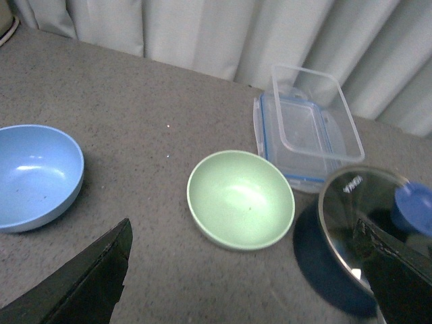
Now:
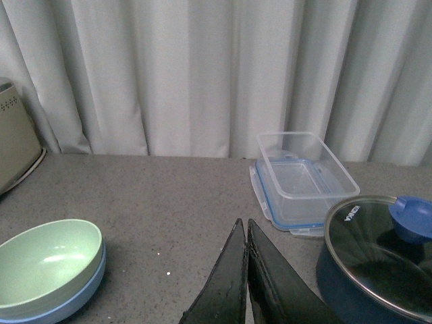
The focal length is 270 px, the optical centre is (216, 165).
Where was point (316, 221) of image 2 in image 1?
[308, 174]
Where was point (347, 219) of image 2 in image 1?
[347, 189]
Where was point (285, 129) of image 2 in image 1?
[303, 65]
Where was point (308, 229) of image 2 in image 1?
[299, 182]
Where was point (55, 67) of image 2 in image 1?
out of view
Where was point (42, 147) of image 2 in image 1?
[14, 15]
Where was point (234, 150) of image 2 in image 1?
[241, 74]
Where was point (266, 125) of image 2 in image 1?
[285, 54]
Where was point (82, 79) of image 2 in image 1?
out of view
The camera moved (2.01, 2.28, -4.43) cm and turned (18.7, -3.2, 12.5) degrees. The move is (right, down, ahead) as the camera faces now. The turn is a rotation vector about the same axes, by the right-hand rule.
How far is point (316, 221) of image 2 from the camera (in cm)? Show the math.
Match in image 1: (308, 174)
Lens distortion: small
Corrected for the turn = (308, 174) rotated by (-18.7, 3.2, -12.5) degrees = (341, 243)
Shift in x = 341 - 316 = 25 px
Pixels from centre = 341 - 216 = 125 px
Depth = (focal length × move right - pixels from centre × move ahead) / shift = (270 × 2.01 - 125 × (-4.43)) / 25 = (542.7 - (-553.75)) / 25 = 1096.45 / 25 = 43.9 cm
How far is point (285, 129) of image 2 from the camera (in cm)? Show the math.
Match in image 1: (303, 65)
Lens distortion: small
Corrected for the turn = (303, 65) rotated by (-18.7, 3.2, -12.5) degrees = (300, 139)
Shift in x = 300 - 285 = 15 px
Pixels from centre = 300 - 216 = 84 px
Depth = (focal length × move right - pixels from centre × move ahead) / shift = (270 × 2.01 - 84 × (-4.43)) / 15 = (542.7 - (-372.12)) / 15 = 914.82 / 15 = 61.0 cm
